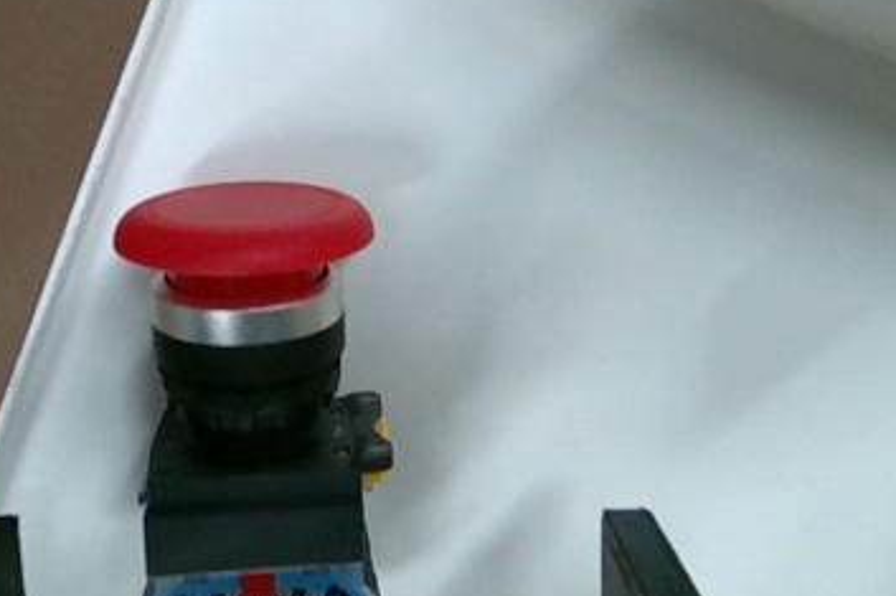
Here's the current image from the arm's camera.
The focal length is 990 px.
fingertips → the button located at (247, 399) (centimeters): 3
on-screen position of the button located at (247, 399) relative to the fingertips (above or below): above
